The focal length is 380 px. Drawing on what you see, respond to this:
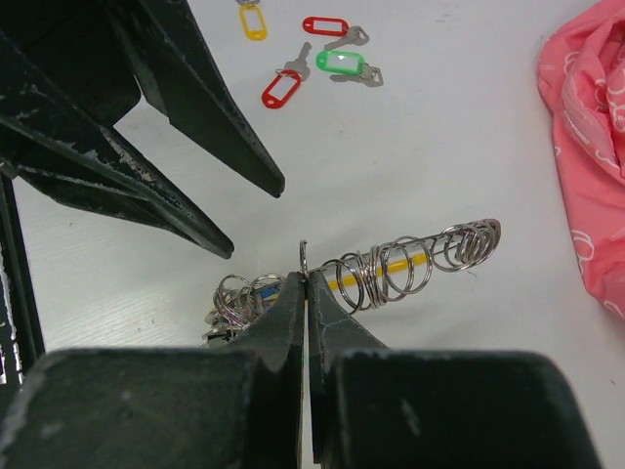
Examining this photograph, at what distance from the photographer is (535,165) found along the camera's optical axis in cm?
35.3

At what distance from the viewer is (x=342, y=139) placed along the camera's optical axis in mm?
341

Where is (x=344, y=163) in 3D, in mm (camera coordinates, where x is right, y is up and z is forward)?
(28, 63, 331)

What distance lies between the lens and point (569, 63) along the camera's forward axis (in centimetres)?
37.2

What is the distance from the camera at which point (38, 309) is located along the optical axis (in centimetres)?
25.8

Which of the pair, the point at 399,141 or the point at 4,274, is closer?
the point at 4,274

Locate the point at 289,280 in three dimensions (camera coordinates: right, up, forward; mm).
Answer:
(-8, -15, 131)

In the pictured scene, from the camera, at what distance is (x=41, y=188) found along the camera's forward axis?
0.143 metres

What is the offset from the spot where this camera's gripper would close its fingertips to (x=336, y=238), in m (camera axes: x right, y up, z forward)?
(0.021, 0.014, 0.153)

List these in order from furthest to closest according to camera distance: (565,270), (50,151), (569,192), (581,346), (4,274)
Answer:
1. (569,192)
2. (565,270)
3. (581,346)
4. (4,274)
5. (50,151)

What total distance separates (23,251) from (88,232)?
0.146 ft

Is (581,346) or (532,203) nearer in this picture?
(581,346)

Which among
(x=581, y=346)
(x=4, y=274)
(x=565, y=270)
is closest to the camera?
(x=4, y=274)

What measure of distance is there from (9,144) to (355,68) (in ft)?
1.029

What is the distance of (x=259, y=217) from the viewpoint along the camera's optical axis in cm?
30.2

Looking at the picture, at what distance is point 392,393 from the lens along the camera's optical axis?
0.103 feet

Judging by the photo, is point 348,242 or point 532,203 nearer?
point 348,242

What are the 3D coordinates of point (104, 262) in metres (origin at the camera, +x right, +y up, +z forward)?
(-0.151, -0.019, 0.275)

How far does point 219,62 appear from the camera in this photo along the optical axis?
1.187 feet

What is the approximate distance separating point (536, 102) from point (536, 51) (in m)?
0.076

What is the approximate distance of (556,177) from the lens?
35.1cm

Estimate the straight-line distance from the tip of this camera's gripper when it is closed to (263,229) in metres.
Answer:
0.155

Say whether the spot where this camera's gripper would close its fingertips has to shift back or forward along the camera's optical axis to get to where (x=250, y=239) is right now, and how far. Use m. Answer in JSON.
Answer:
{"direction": "forward", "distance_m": 0.145}

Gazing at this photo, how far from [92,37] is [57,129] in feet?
0.107

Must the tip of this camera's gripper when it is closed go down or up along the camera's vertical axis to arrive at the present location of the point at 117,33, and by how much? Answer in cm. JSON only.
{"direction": "up", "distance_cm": 8.0}

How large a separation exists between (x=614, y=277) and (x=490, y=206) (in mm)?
104

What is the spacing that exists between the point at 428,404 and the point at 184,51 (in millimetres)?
128
